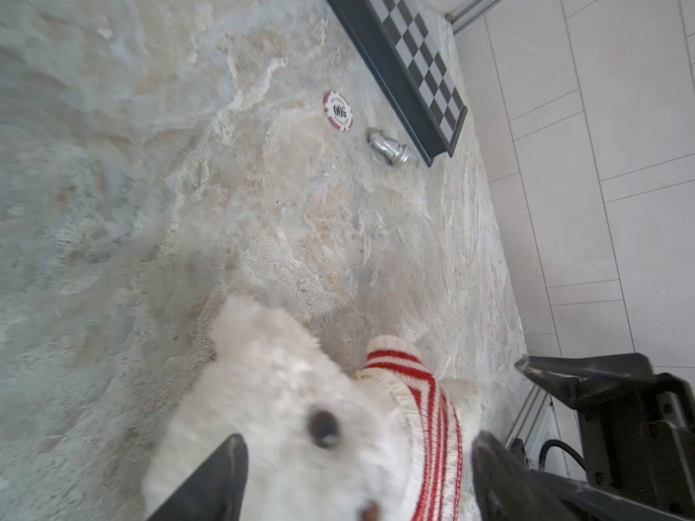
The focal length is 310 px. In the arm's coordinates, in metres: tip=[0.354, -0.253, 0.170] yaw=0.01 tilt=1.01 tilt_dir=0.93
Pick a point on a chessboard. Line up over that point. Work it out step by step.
Chessboard: at (372, 2)
Where the gripper would land: (185, 404)
Error right in the picture ≈ 0.127 m
Error up in the picture ≈ 0.399 m
Picture right, in the arm's axes = (cos(yaw), sin(yaw)) = (cos(0.01), sin(0.01)) = (1.000, 0.010)
Picture up, in the arm's axes = (-sin(yaw), cos(yaw)) = (-0.010, 1.000)
Move = error right · picture right + error up · picture up = 0.127 · (1.000, 0.010) + 0.399 · (-0.010, 1.000) = (0.123, 0.400) m
Target = tip + move = (0.354, -0.253) + (0.123, 0.400) = (0.477, 0.147) m
Length of the move = √(0.123² + 0.400²) = 0.418 m
Lined up before the move (within 0.02 m)? 0.418 ≥ 0.02, so no
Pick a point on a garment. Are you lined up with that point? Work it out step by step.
Garment: at (440, 429)
Where the gripper would land: (185, 404)
Error right in the picture ≈ 0.130 m
Error up in the picture ≈ -0.017 m
Picture right, in the arm's axes = (cos(yaw), sin(yaw)) = (cos(0.01), sin(0.01)) = (1.000, 0.010)
Picture up, in the arm's axes = (-sin(yaw), cos(yaw)) = (-0.010, 1.000)
Move = error right · picture right + error up · picture up = 0.130 · (1.000, 0.010) + (-0.017) · (-0.010, 1.000) = (0.130, -0.016) m
Target = tip + move = (0.354, -0.253) + (0.130, -0.016) = (0.484, -0.269) m
Length of the move = √(0.130² + (-0.016)²) = 0.131 m
Lined up (within 0.02 m)? 0.131 ≥ 0.02, so no
